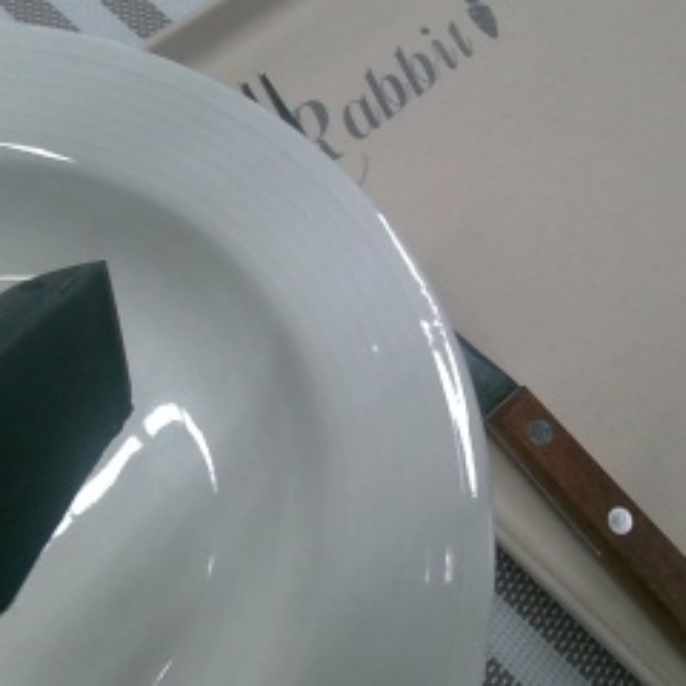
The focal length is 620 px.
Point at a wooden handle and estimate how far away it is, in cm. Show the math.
Location: (595, 507)
Opposite edges: (619, 572), (661, 533)
Span in the image = sqrt((661 - 619)^2 + (572 - 533)^2) = 57 px
True span ≈ 1.3 cm
Distance from the camera = focal length * true span / span in the image = 620 * 1.3 / 57 = 14.1 cm
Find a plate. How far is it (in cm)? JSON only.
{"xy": [270, 550], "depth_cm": 13.3}
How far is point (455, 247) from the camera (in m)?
0.18
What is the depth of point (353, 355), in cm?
13.2
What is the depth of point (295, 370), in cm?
13.4
